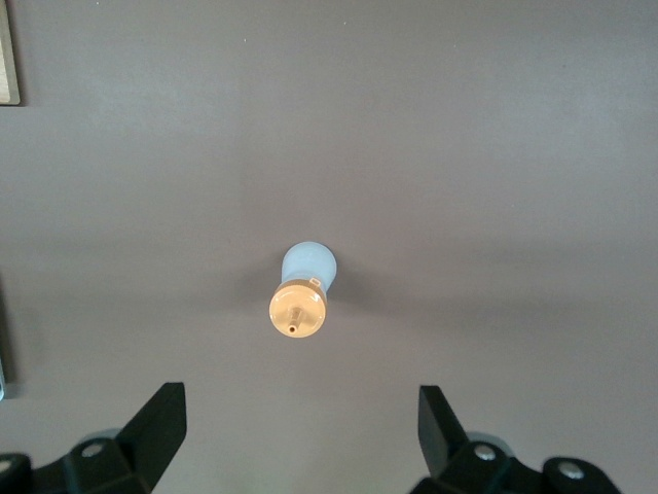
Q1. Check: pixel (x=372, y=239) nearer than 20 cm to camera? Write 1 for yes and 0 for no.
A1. 0

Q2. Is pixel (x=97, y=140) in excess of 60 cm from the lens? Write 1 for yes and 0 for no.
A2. 0

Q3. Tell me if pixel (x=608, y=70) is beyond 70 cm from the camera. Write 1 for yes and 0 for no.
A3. 0

